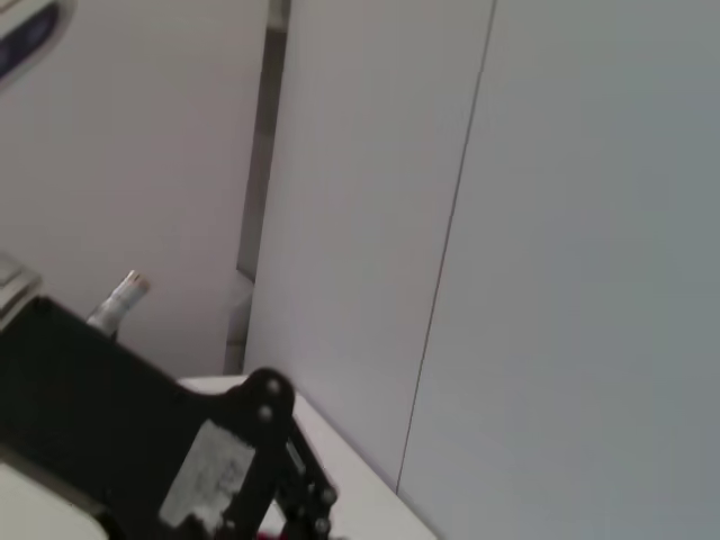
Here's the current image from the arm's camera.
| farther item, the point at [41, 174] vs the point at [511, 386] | the point at [41, 174] |
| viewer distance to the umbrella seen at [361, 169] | not found |
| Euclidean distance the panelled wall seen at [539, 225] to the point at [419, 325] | 16 centimeters |
